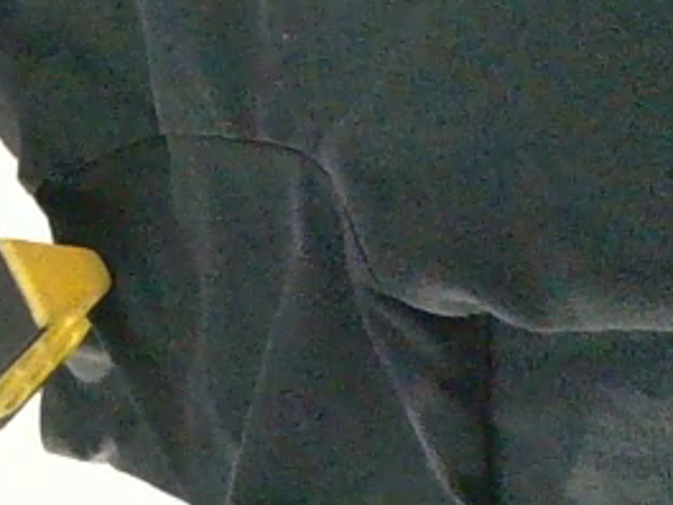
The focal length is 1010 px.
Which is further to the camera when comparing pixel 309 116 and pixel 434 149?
pixel 309 116

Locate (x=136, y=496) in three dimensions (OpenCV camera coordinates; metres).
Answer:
(-0.087, 0.107, 0.440)

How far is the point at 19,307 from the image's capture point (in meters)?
0.331

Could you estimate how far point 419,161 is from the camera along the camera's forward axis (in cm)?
23.3

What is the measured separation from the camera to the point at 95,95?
35.7 centimetres

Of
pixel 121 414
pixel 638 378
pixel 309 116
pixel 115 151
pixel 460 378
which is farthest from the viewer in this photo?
pixel 121 414

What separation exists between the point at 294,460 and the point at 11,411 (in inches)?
5.14

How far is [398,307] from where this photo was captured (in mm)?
244

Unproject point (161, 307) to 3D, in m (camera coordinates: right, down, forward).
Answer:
(-0.061, 0.019, 0.355)

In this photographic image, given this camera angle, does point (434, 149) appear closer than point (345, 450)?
Yes

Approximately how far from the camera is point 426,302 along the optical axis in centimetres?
23.2

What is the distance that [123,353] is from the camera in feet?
1.236

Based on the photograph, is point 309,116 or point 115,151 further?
point 115,151

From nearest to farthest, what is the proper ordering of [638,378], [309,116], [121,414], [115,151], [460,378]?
1. [638,378]
2. [460,378]
3. [309,116]
4. [115,151]
5. [121,414]

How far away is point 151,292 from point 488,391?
15.2 centimetres

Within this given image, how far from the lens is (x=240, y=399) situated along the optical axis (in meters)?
0.311

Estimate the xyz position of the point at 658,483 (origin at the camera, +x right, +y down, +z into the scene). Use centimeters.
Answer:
(6.9, 4.9, 21.1)

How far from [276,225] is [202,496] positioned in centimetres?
11.8

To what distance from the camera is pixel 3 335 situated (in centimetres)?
32.9

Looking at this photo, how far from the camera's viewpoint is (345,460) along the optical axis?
27.2 cm

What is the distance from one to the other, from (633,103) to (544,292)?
0.138ft

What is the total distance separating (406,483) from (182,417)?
11.9 cm
